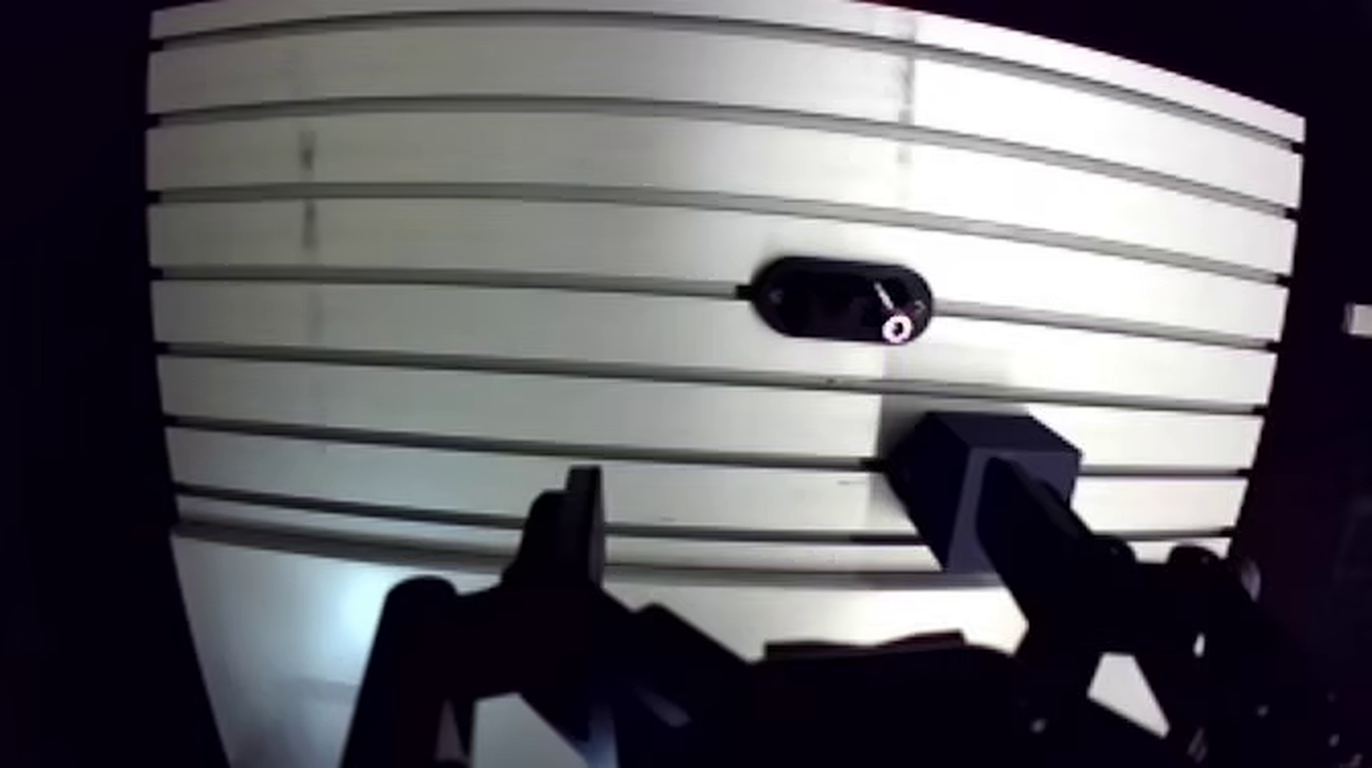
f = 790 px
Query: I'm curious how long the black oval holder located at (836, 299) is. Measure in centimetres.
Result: 11.0
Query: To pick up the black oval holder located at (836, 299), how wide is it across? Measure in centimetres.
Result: 4.4
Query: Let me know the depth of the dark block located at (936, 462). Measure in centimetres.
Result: 43.2
